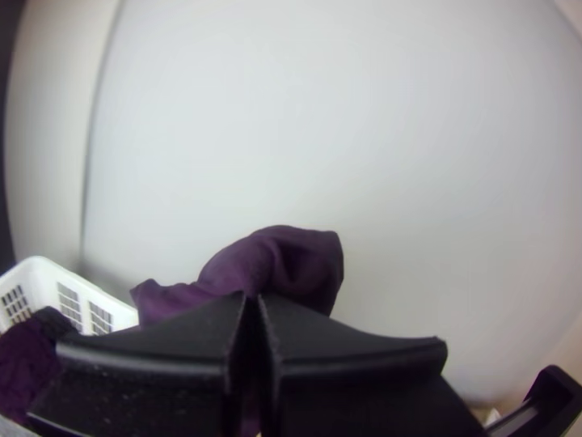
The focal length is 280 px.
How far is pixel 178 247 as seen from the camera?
0.67 metres

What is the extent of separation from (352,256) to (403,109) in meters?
0.34

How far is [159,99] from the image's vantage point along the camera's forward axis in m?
0.55

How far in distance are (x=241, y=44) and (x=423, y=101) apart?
395 millimetres

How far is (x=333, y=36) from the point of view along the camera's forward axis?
0.47m

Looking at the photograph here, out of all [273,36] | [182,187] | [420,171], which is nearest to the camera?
[273,36]

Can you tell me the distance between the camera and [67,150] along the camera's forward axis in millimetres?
617

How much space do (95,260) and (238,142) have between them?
61.9 cm

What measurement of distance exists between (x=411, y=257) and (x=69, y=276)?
0.84 m

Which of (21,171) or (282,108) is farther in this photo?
(21,171)

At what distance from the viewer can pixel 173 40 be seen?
0.50m

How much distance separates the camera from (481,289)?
0.61m

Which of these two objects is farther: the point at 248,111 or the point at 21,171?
the point at 21,171

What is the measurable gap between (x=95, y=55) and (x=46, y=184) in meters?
0.48

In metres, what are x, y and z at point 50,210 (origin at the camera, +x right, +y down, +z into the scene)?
(-0.827, -0.035, 0.702)

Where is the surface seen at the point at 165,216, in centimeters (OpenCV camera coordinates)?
(-31.3, -0.6, 64.8)

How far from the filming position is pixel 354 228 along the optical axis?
60.0 cm

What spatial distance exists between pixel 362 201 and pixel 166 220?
0.47 m

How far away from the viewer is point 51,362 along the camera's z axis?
0.44m

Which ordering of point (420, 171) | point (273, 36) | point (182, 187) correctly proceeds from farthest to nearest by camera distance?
point (182, 187), point (420, 171), point (273, 36)

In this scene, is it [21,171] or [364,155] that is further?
[21,171]

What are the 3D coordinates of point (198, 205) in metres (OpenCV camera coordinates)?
(-0.215, -0.032, 0.626)

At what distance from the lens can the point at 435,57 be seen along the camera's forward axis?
0.46m
